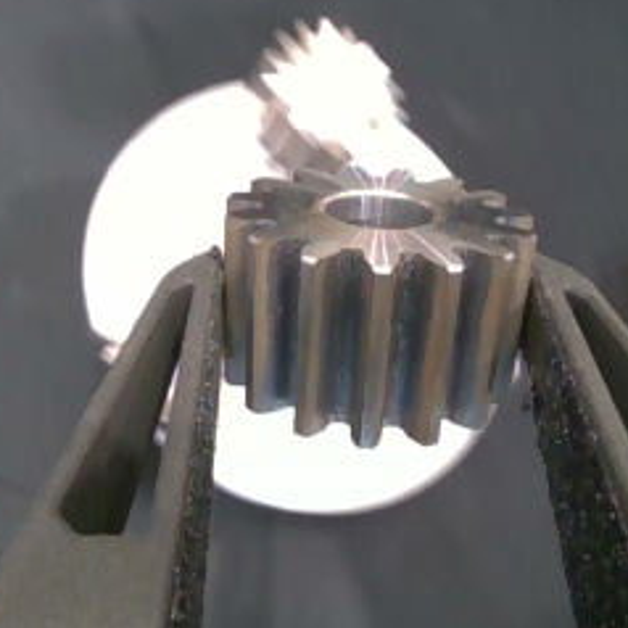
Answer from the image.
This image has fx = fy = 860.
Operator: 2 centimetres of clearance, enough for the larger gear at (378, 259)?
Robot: No
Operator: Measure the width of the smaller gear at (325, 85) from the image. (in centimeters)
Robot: 4.6 centimetres
